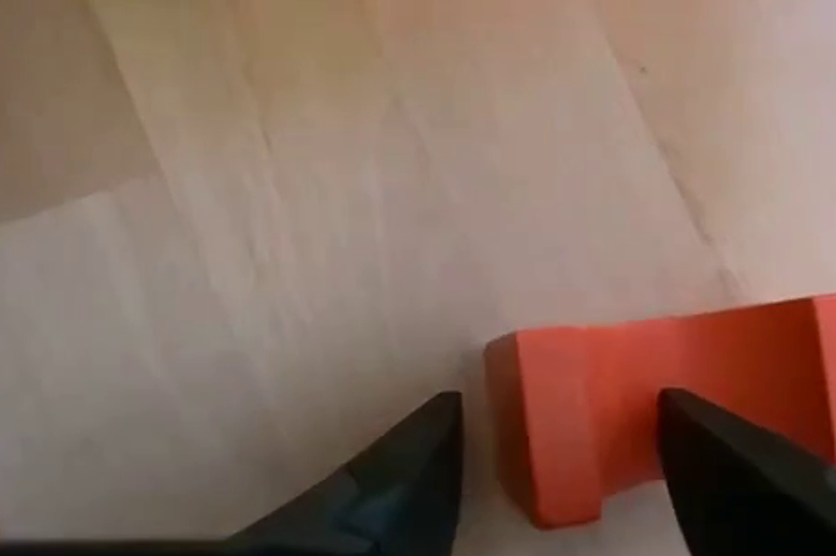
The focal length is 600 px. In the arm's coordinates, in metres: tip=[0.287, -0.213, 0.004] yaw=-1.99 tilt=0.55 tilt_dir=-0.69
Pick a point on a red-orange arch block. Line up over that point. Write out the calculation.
Red-orange arch block: at (716, 393)
Where the gripper would land: (557, 428)
Offset right in the picture ≈ 0.027 m
Offset up in the picture ≈ 0.006 m
Picture right, in the arm's axes = (cos(yaw), sin(yaw)) = (cos(-1.99), sin(-1.99)) = (-0.407, -0.913)
Picture up, in the arm's axes = (-sin(yaw), cos(yaw)) = (0.913, -0.407)
Move = offset right × picture right + offset up × picture up = 0.027 × (-0.407, -0.913) + 0.006 × (0.913, -0.407) = (-0.006, -0.027) m
Goal = tip + move = (0.287, -0.213) + (-0.006, -0.027) = (0.281, -0.240) m
Length of the move = √((-0.006)² + (-0.027)²) = 0.028 m
Already lined up (within 0.02 m)? 0.028 ≥ 0.02, so no
